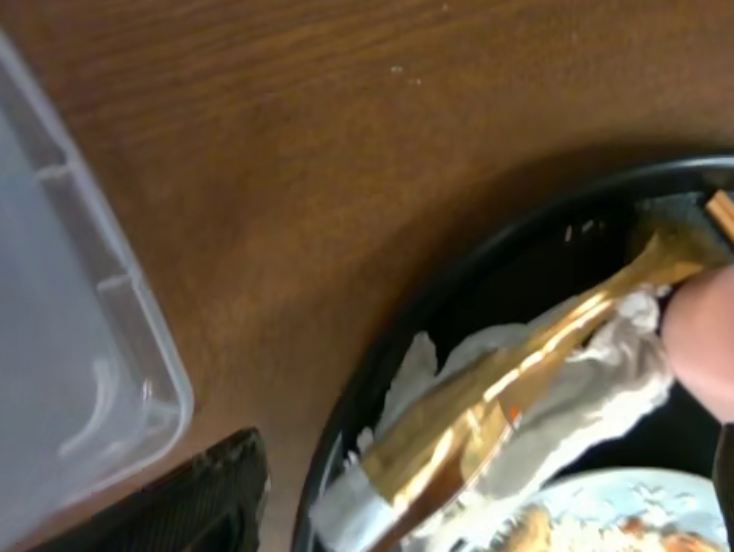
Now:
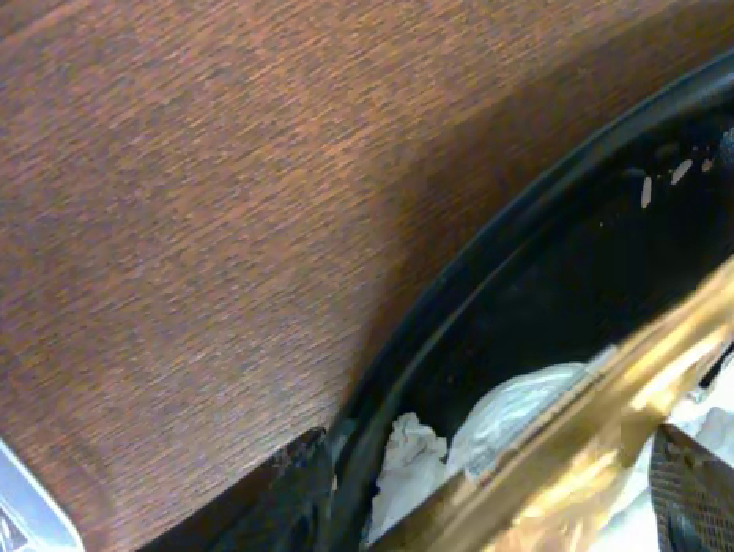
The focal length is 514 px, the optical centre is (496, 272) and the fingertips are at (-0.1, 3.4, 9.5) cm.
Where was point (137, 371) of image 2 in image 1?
[257, 297]
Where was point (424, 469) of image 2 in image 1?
[422, 378]
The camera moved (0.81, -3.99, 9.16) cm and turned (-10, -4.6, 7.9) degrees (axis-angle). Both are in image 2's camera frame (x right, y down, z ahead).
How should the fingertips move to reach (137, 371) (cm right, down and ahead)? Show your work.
Same point in image 1: (257, 297)
Lens distortion: small
Without the rotation = (257, 297) rotated by (10, 4.6, -7.9) degrees = (305, 237)
Disparity in x = 305 - 137 = 168 px
Pixels from centre = 305 - 496 = -191 px
Depth = (focal length * move right - pixels from centre * move ahead) / disparity = (514 * 0.81 - (-191) * 9.16) / 168 = (416.34 - (-1749.56)) / 168 = 2165.9 / 168 = 12.9 cm
Right of the camera = (x - centre x) * depth / focal length = (137 - 496) * 12.9 / 514 = -9.0 cm
Down from the camera = (y - centre y) * depth / focal length = (371 - 272) * 12.9 / 514 = 2.5 cm
Offset = (right, down, depth) - fingertips = (-9.0, 2.5, 12.9) - (-0.1, 3.4, 9.5) = (-8.9, -0.9, 3.4) cm
Is that point where the fingertips would close? no
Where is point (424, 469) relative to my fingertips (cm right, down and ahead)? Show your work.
Same point in image 1: (422, 378)
Lens distortion: small
Without the rotation = (422, 378) rotated by (10, 4.6, -7.9) degrees = (474, 293)
Disparity in y = 293 - 469 = -176 px
Pixels from centre = 293 - 272 = 21 px
Depth = (focal length * move down - pixels from centre * move ahead) / disparity = (514 * (-3.99) - 21 * 9.16) / (-176) = (-2050.86 - 192.36) / (-176) = -2243.22 / (-176) = 12.7 cm
Right of the camera = (x - centre x) * depth / focal length = (424 - 496) * 12.7 / 514 = -1.8 cm
Down from the camera = (y - centre y) * depth / focal length = (469 - 272) * 12.7 / 514 = 4.9 cm
Offset = (right, down, depth) - fingertips = (-1.8, 4.9, 12.7) - (-0.1, 3.4, 9.5) = (-1.7, 1.5, 3.2) cm
Is that point where the fingertips would close? no
